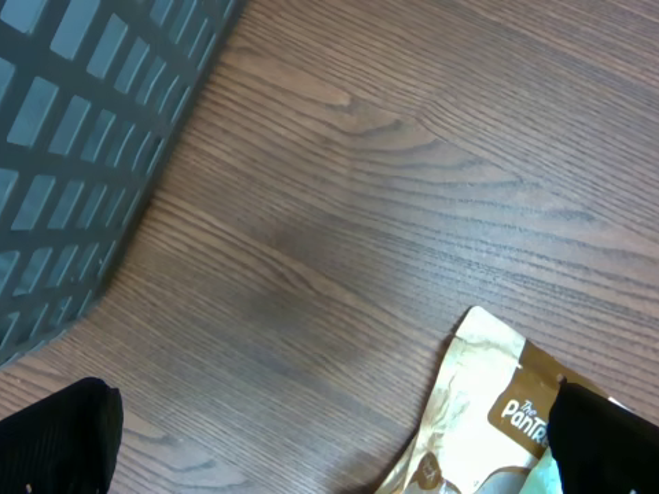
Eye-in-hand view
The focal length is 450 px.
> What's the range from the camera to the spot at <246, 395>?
329 mm
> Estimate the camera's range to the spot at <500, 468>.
298 mm
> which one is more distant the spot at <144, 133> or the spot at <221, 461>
the spot at <221, 461>
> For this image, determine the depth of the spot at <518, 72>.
308 mm
